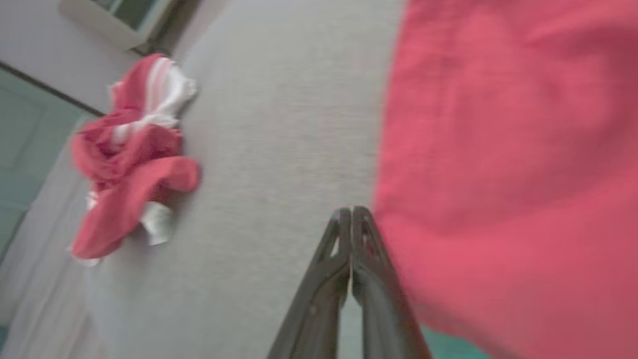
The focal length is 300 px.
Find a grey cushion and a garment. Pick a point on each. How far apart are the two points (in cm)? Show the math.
Grey cushion: pixel (288, 63), depth ~ 24.9 cm
Garment: pixel (128, 144), depth ~ 26.3 cm
Difference across the image ~ 15.6 cm
Depth difference = 26.3 - 24.9 = 1.4 cm
Straight-line distance = sqrt(difference across the image**2 + depth difference**2) = sqrt(15.6**2 + 1.4**2) = 15.7 cm
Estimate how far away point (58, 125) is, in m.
2.204
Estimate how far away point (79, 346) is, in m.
1.171
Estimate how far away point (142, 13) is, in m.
1.638
